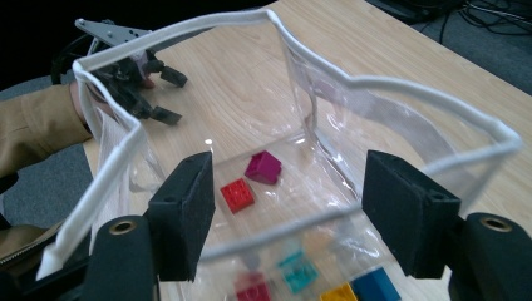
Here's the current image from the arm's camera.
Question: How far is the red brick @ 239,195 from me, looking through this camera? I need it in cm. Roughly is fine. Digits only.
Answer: 33

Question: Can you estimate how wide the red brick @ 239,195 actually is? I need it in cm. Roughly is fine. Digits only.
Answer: 3

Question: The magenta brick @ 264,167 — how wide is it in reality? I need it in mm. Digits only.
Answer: 43

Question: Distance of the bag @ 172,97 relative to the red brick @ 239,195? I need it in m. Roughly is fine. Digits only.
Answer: 0.23

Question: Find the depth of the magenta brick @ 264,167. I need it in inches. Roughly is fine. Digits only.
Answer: 13

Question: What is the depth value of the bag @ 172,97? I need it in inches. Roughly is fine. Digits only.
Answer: 18

